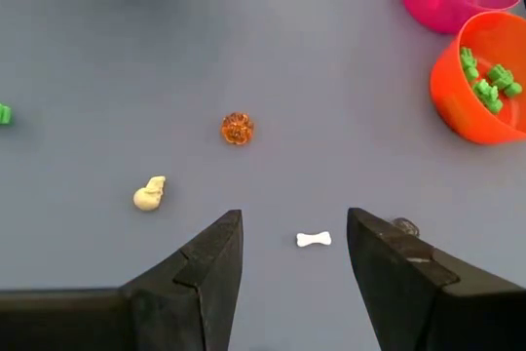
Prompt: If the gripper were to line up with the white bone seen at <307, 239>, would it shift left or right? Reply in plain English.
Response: Right, judging by the image.

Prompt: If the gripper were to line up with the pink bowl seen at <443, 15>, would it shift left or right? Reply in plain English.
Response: Right, judging by the image.

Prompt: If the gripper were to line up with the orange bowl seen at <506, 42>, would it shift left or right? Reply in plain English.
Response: Right, judging by the image.

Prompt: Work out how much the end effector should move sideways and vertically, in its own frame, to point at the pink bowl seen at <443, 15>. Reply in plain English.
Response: Aligning the claw with the pink bowl seen at <443, 15> in the gripper's own frame takes 0.156 m right and 0.091 m up.

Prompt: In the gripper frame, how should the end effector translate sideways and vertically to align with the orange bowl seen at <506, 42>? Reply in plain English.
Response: The gripper should go 0.216 m right and 0.068 m up.

